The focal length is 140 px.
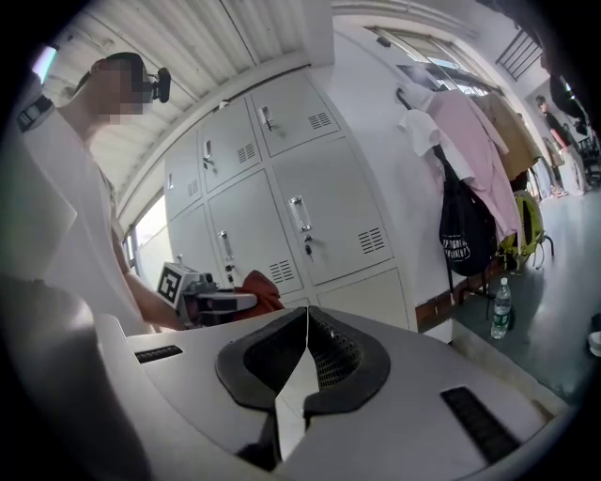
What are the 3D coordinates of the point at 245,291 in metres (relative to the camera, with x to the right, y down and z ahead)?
(-0.102, 0.092, 0.230)

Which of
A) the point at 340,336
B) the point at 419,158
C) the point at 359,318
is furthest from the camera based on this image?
the point at 419,158

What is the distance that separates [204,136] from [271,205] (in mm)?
535

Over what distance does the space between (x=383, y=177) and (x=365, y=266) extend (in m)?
0.701

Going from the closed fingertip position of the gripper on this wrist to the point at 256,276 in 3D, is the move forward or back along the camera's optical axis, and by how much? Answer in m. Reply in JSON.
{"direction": "forward", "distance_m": 0.144}

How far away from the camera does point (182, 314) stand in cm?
17.5

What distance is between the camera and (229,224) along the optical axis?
46.7cm

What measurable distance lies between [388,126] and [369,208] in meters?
0.919

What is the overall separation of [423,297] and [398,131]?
1.172 metres

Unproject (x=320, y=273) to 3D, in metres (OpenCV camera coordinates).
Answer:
(0.049, 0.103, 0.412)

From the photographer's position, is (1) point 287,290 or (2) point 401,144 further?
(2) point 401,144

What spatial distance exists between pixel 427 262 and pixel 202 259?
1229 mm

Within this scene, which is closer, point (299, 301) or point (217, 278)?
point (299, 301)

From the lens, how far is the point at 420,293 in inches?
29.35

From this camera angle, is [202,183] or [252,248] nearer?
[252,248]

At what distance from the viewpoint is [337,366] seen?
0.066 metres

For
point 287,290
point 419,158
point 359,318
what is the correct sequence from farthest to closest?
point 419,158 → point 287,290 → point 359,318

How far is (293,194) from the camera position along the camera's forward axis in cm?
42.8

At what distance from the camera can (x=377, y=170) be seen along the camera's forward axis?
797 millimetres

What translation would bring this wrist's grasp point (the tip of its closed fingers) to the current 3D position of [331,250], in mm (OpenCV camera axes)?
(85, -20, 301)

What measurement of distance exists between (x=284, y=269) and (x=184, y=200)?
0.549 meters

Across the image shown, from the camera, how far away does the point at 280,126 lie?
0.439 metres

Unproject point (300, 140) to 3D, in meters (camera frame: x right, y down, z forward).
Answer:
(-0.011, -0.336, 0.425)

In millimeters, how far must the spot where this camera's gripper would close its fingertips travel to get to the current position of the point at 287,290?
344

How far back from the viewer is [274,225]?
0.438m

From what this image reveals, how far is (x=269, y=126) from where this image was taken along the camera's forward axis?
0.428 meters

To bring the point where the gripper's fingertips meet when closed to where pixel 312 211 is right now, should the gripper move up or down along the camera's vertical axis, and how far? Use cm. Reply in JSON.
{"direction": "up", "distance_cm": 13.5}
